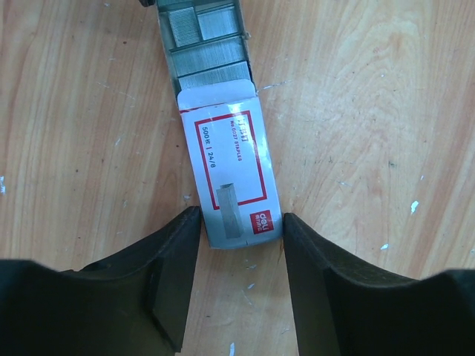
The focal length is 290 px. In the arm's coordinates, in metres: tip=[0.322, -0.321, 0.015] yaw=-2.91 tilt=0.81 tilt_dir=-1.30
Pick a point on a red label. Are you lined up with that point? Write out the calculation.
Red label: at (261, 219)
Where the gripper would land if lowered vertically: (240, 216)
Error right in the picture ≈ 0.011 m
Error up in the picture ≈ 0.002 m
Picture right, in the arm's axes = (cos(yaw), sin(yaw)) = (cos(-2.91), sin(-2.91)) = (-0.973, -0.230)
Picture up, in the arm's axes = (-sin(yaw), cos(yaw)) = (0.230, -0.973)
Move = error right · picture right + error up · picture up = 0.011 · (-0.973, -0.230) + 0.002 · (0.230, -0.973) = (-0.010, -0.004) m
New position = tip + move = (0.322, -0.321) + (-0.010, -0.004) = (0.312, -0.325) m
Length of the move = √((-0.010)² + (-0.004)²) = 0.011 m
Lined up (within 0.02 m)? 0.011 < 0.02, so yes
